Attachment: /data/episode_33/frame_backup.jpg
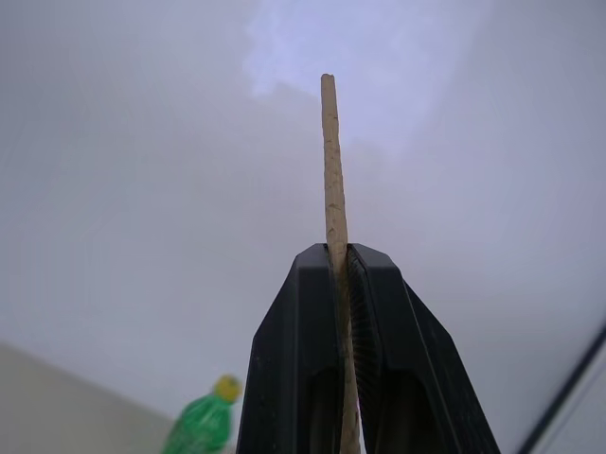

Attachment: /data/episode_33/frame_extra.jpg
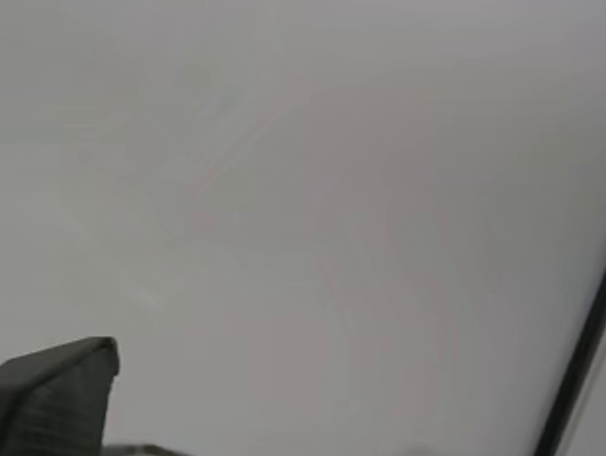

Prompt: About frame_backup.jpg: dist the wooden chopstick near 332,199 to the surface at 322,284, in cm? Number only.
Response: 4.0

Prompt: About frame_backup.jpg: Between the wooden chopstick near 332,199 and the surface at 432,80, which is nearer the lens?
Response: wooden chopstick near 332,199

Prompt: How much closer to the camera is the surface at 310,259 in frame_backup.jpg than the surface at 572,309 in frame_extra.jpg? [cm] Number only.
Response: 70.2

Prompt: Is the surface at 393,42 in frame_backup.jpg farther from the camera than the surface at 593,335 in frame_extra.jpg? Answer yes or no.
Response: No.

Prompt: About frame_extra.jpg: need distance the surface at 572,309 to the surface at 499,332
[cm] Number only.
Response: 8.5

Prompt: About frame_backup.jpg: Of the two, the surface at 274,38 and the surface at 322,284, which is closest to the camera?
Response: surface at 322,284

